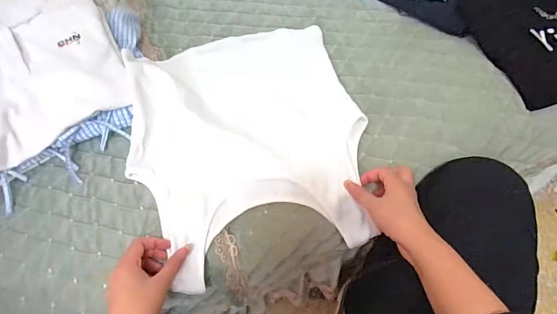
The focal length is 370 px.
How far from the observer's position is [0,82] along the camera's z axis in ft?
1.935

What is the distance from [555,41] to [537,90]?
114mm

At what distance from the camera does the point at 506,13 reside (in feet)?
2.105

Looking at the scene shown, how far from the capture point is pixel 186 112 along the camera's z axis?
1.885 feet

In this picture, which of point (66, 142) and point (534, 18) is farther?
point (534, 18)

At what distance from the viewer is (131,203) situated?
1.709 ft

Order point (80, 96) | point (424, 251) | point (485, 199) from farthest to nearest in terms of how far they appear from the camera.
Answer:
point (80, 96)
point (485, 199)
point (424, 251)

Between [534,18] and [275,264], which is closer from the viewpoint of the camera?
[275,264]

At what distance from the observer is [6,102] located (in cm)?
57.7

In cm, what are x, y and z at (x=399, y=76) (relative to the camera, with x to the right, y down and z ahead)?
(20.2, -13.3, 61.5)

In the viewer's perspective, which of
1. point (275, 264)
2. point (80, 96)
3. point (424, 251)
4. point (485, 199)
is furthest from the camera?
point (80, 96)

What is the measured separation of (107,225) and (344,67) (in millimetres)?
441

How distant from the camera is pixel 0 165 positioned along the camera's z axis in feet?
1.788

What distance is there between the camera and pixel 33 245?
1.648 feet

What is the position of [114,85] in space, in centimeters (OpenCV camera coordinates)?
(-26.4, -11.5, 59.2)

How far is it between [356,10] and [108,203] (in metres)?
0.560

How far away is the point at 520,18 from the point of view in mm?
637

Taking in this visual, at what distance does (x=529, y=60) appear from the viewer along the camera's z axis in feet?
1.986

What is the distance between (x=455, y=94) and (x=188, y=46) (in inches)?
19.31

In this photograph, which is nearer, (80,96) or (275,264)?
(275,264)

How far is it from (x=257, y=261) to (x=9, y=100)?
0.464 metres

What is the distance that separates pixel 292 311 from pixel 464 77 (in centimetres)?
59.9

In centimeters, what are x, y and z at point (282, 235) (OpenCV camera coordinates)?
(0.6, 10.8, 51.2)
